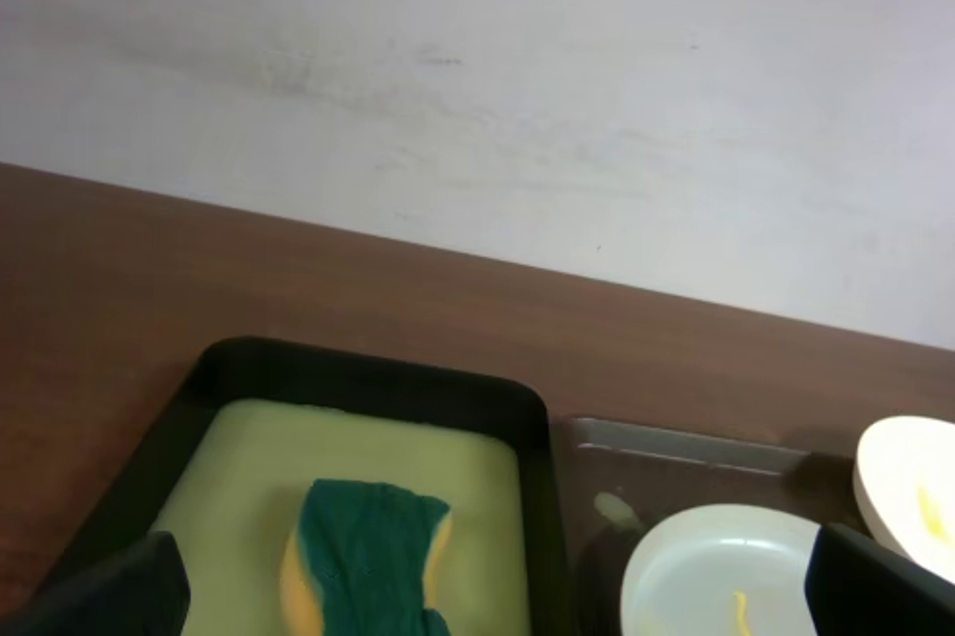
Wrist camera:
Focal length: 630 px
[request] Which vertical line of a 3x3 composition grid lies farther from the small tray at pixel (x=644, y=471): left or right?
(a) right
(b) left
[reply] b
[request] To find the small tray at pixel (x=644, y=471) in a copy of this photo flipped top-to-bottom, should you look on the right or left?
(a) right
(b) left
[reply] a
